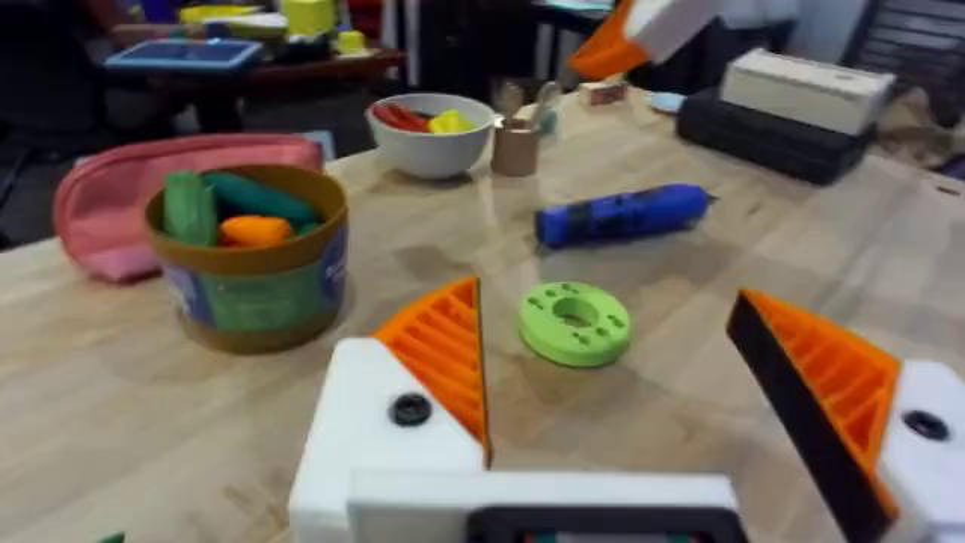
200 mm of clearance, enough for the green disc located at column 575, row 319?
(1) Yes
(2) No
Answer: (1)
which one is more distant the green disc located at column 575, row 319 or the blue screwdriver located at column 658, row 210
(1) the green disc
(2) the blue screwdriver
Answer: (2)
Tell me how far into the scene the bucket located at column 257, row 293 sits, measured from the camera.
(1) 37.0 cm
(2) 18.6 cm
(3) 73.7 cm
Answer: (1)
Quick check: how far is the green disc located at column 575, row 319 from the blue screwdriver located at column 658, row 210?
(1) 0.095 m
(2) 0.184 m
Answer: (2)
